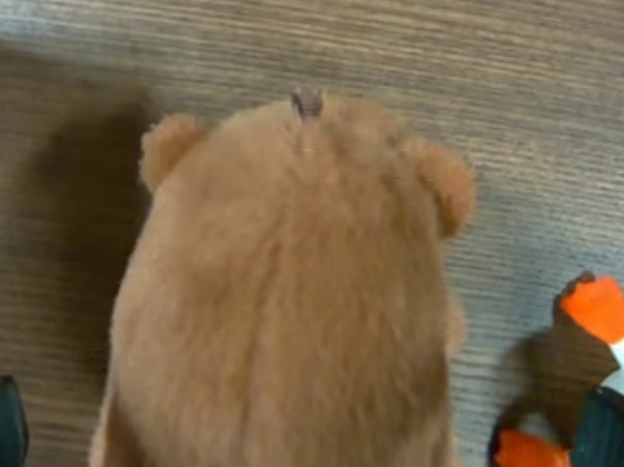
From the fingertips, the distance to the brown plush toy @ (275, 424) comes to 0.9 centimetres.
